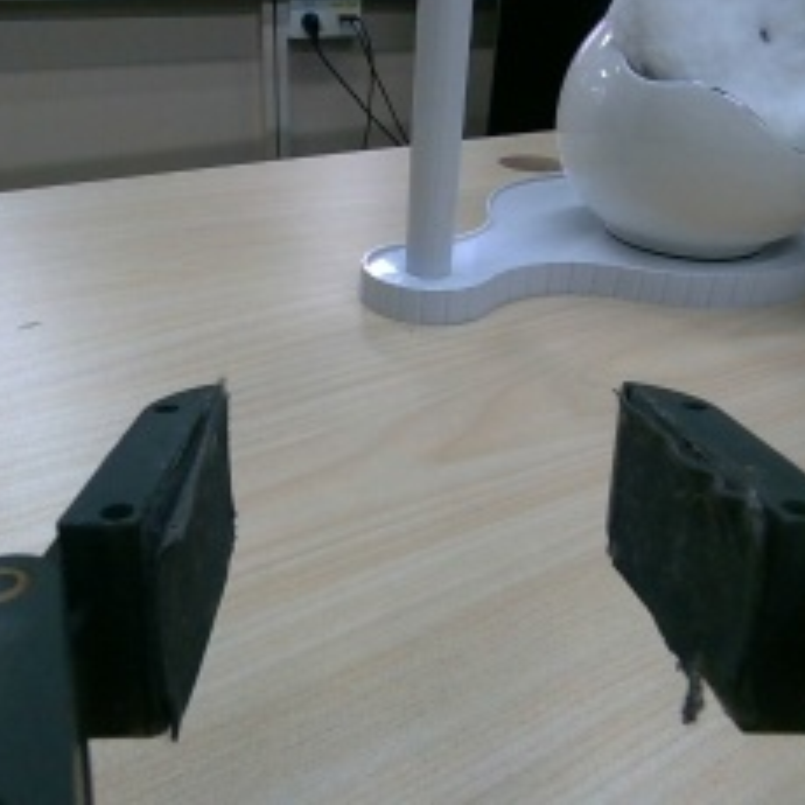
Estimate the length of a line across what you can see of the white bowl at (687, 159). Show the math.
Physical size ≈ 7.1 cm
Edges: (660, 251), (726, 97)
Size in the image = sqrt((726 - 660)^2 + (251 - 97)^2) = 168 px
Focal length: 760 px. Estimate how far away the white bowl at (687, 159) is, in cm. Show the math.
Depth = focal length * physical size / size in the image = 760 * 7.1 / 168 = 32.1 cm
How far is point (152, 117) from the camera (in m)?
1.482
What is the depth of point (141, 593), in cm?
7.0
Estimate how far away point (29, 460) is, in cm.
22.0
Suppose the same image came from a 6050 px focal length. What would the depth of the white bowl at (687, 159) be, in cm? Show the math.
Depth = focal length * physical size / size in the image = 6050 * 7.1 / 168 = 255.7 cm
